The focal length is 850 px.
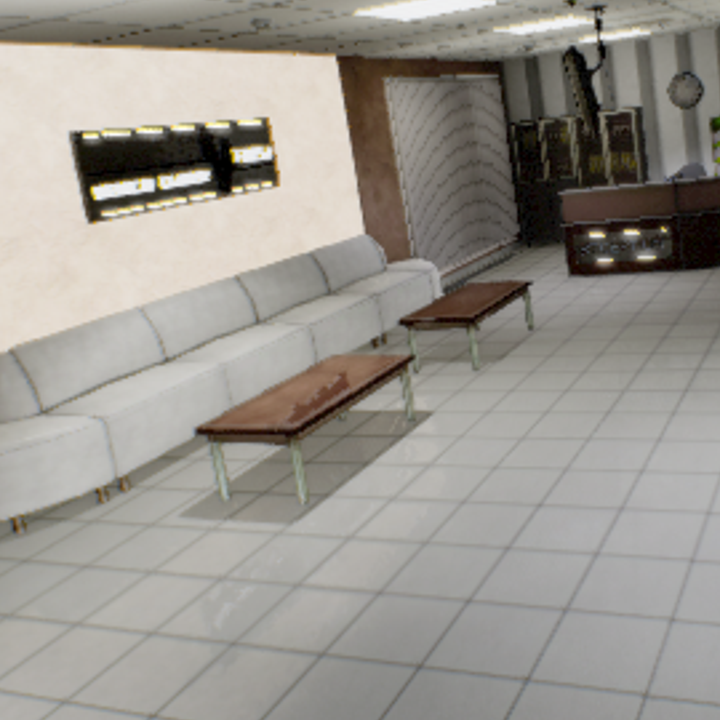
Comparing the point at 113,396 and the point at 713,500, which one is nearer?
the point at 713,500

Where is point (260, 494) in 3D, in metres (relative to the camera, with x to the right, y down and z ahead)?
(-0.59, 0.87, 6.18)

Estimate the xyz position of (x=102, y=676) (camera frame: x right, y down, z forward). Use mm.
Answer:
(-1096, 1404, 4462)

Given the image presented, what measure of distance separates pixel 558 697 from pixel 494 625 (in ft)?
2.00

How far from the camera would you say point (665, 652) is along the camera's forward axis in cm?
354

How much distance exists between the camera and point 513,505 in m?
5.16

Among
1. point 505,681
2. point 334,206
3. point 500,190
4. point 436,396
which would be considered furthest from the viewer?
point 500,190

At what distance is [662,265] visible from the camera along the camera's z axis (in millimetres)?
10665

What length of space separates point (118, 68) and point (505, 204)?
7946 mm

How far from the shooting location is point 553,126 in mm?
14215

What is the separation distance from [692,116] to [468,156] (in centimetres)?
382

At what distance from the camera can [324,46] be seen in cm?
914

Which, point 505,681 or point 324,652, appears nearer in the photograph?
point 505,681

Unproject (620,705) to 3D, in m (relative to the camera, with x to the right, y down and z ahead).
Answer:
(1.02, 1.32, 3.32)

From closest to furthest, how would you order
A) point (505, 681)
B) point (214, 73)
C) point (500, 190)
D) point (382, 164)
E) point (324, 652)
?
point (505, 681)
point (324, 652)
point (214, 73)
point (382, 164)
point (500, 190)

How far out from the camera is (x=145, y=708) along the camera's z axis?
162 inches

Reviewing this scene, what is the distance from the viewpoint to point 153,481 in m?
6.88

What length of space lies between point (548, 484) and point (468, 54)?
8614mm

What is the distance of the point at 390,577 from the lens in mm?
4689

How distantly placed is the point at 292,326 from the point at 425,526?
12.0 ft

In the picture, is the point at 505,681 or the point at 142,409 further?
the point at 142,409

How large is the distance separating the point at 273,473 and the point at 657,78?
10.1 m

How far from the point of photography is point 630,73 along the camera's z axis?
13254mm
